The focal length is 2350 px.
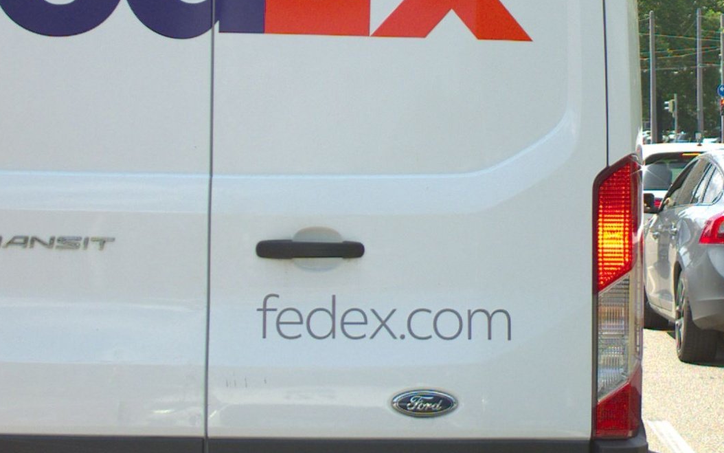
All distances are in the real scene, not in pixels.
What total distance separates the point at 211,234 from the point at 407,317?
18.5 inches

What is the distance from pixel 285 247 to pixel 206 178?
28 cm

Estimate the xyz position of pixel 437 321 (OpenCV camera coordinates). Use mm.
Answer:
(165, 207, 5171)

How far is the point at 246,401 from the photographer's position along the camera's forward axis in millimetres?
5141

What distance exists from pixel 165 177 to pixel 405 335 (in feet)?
2.07

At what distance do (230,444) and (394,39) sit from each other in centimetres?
95

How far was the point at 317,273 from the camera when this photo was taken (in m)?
5.11

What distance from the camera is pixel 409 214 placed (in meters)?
5.17

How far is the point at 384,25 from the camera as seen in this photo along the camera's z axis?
17.1ft

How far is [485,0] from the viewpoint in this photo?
5.23 metres

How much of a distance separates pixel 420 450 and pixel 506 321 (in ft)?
1.11

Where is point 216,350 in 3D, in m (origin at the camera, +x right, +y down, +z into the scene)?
(-0.32, 0.27, 5.15)

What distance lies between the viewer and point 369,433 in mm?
5142

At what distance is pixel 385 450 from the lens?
5155mm

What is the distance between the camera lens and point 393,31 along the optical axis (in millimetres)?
5176

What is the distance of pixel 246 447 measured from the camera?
201 inches

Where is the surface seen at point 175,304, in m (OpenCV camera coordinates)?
(-0.41, 0.17, 5.19)

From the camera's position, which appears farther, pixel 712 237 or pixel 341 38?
pixel 712 237

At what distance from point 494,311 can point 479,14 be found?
2.14 feet

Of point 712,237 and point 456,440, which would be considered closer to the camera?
point 456,440
